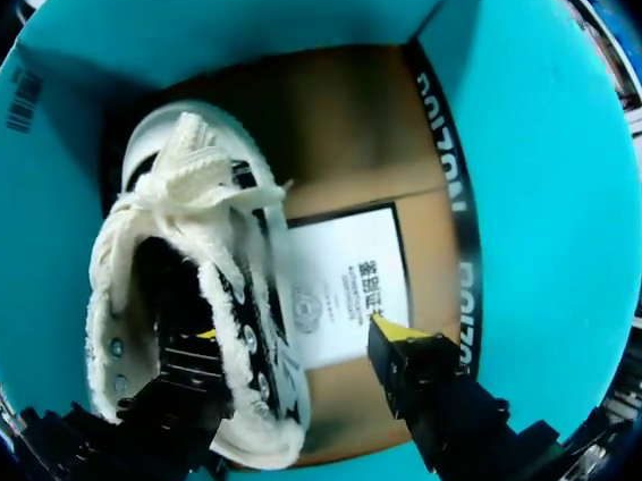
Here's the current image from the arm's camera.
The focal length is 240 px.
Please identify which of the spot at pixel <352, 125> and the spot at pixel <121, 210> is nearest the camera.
the spot at pixel <121, 210>
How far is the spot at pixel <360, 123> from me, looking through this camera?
0.165 m
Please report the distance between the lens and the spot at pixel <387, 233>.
0.170 m
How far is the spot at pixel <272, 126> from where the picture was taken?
0.160 m
